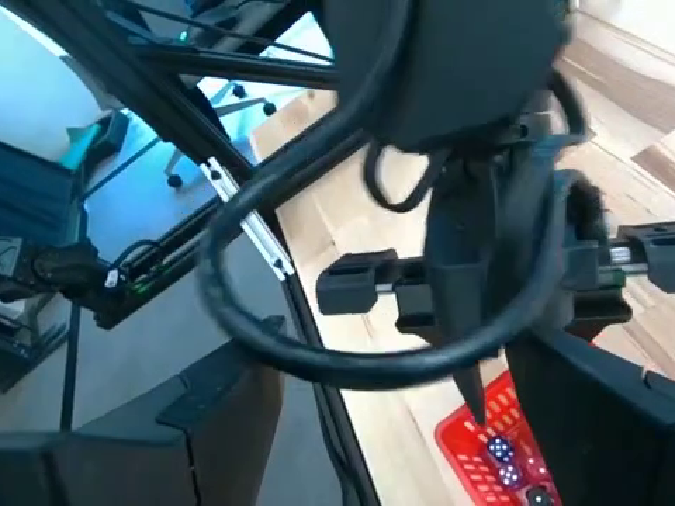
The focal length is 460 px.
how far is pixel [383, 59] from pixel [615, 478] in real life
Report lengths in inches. Best guess: 4.2 in.
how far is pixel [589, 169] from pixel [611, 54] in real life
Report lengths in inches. Best guess: 5.6 in.
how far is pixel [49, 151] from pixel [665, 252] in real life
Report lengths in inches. Best guess: 142.3 in.
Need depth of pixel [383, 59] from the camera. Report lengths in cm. Maybe 12.3 cm.
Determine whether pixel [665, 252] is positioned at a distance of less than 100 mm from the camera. No.
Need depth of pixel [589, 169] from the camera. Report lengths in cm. That's 38.6 cm.
